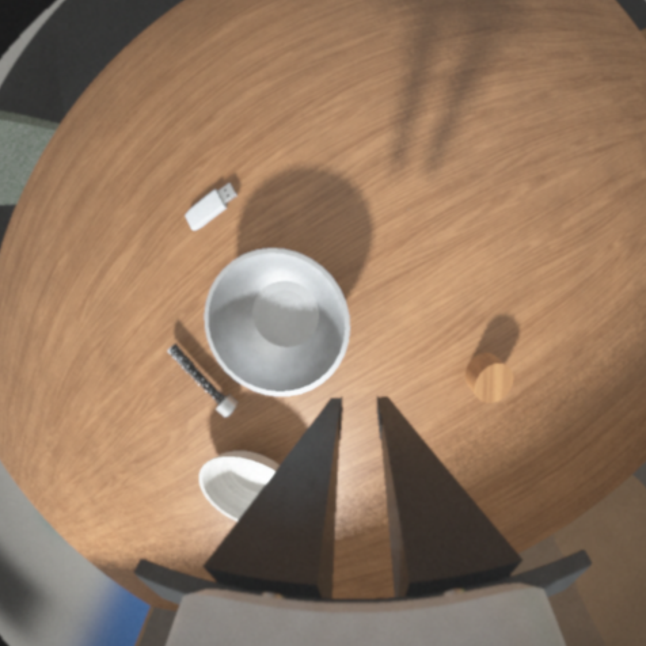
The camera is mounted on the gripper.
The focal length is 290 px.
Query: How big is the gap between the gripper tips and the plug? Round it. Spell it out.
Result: Seven inches.
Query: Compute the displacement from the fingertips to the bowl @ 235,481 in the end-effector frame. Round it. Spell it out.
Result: Left five inches / down six inches / forward three inches.
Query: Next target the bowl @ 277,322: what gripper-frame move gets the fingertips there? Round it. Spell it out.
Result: Left two inches / up one inch / forward three inches.
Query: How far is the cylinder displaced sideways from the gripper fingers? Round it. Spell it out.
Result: Right four inches.
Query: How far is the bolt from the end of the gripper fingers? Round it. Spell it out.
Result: Six inches.
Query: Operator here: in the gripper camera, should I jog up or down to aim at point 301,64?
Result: Up.
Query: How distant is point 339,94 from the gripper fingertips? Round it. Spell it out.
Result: Nine inches.
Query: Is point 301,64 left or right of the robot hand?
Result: Left.
